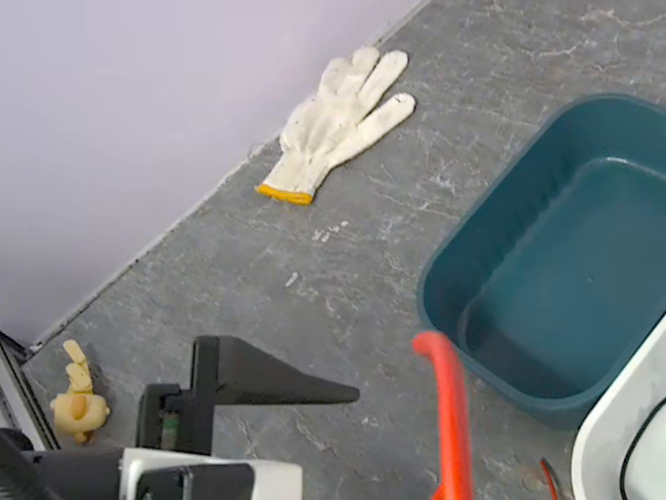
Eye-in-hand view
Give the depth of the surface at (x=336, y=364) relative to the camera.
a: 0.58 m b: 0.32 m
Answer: a
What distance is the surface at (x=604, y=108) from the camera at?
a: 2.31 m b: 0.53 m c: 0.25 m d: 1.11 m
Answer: b
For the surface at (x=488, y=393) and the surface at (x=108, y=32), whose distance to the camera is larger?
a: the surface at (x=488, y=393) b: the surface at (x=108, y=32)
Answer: b
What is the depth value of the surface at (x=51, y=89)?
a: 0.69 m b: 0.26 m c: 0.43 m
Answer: a
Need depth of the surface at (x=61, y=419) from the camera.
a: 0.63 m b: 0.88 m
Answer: a
